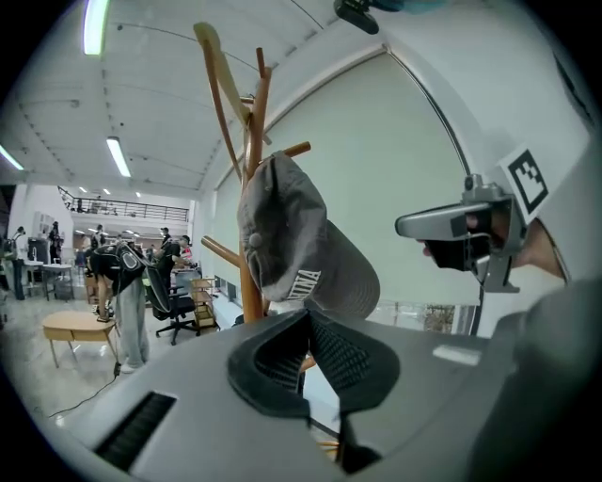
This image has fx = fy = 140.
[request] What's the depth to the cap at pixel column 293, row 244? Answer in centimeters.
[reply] 17.3 cm
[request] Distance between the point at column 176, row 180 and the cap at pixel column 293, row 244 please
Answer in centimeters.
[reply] 403.1 cm
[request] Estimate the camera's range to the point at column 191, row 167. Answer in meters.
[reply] 2.270 m
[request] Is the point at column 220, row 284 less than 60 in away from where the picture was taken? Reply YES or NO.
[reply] NO
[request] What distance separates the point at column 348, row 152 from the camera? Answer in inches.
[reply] 28.9 in
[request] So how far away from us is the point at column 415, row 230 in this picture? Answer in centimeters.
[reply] 12.7 cm
